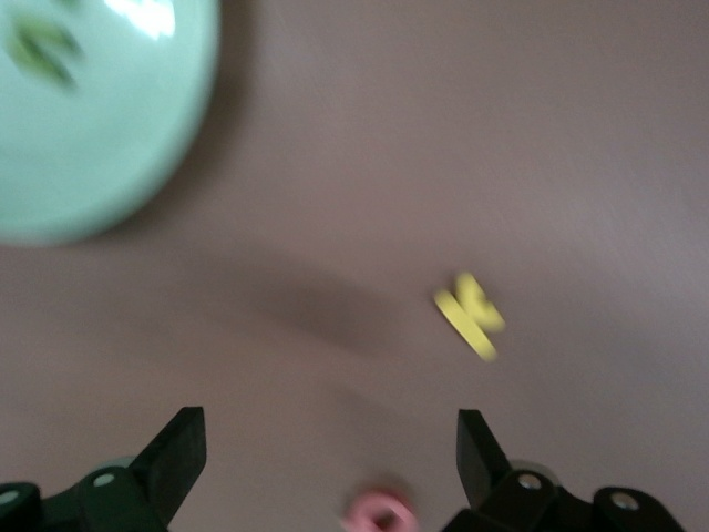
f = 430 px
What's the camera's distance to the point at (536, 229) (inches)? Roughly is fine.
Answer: 8 inches, roughly.
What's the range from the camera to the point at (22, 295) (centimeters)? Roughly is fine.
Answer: The depth is 23 centimeters.
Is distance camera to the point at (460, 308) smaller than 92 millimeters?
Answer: No.
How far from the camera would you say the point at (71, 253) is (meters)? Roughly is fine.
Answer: Roughly 0.22 meters from the viewpoint.
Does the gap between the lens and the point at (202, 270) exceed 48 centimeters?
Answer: No.
